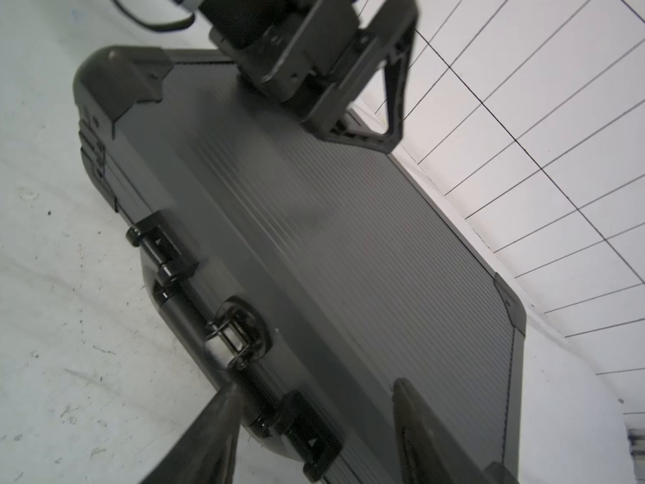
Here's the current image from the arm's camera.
Q1. Roughly how far is point <76, 309> from the latch near <307, 436> in the actual scene? Use cm. A rough figure will do.
A1. 16

Q2. In this image, which is closer: the latch near <307, 436> or point <583, 189>?
A2. latch near <307, 436>

Q3. Length of the straight line joining point <30, 289> and point <521, 170>? Use cm. A rough figure will do.
A3. 60

Q4. What is the depth value of point <138, 310>? Use cm. A rough figure will do.
A4. 18

Q5. Tell me if point <103, 257> is nearer to the camera than 10 centimetres.
A5. No.

Q6. I'd like the distance from the camera to point <30, 289>. Use cm. A rough figure will do.
A6. 16

Q7. For this image, determine the depth of point <76, 309>. Use cm. A rough figure will do.
A7. 17

